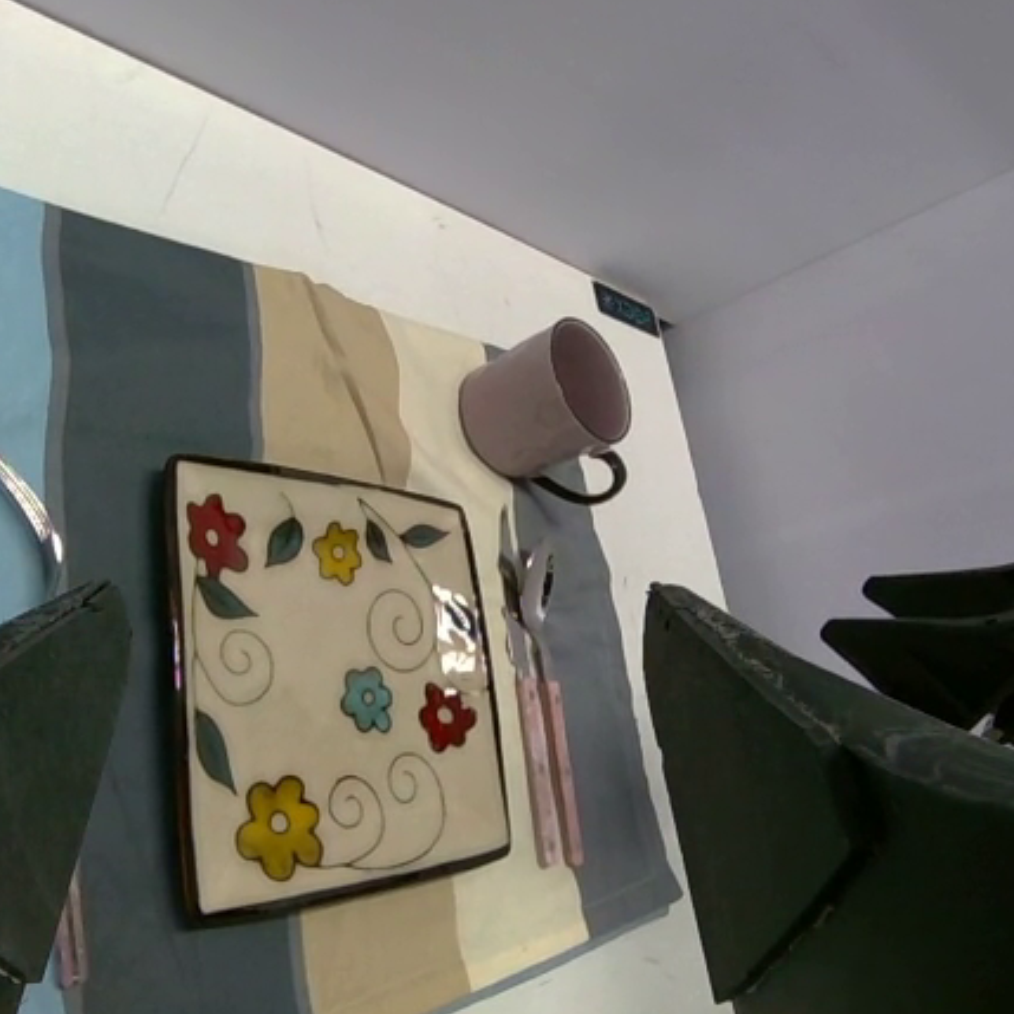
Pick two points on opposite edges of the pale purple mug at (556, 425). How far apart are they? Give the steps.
True span ≈ 10.9 cm
Opposite edges: (488, 464), (624, 387)
Apparent span = √((624 − 488)² + (464 − 387)²) = 156 px
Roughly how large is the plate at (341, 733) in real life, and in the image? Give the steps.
True span ≈ 21.2 cm
Opposite edges: (329, 476), (347, 892)
Apparent span = √((347 − 329)² + (892 − 476)²) = 416 px
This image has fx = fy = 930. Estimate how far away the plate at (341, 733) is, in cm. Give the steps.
Depth = focal length × true span / apparent span = 930 × 21.2 / 416 = 47.4 cm
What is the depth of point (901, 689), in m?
0.450
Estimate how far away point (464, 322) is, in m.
0.676
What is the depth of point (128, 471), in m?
0.437
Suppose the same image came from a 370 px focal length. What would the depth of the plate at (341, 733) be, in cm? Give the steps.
Depth = focal length × true span / apparent span = 370 × 21.2 / 416 = 18.9 cm
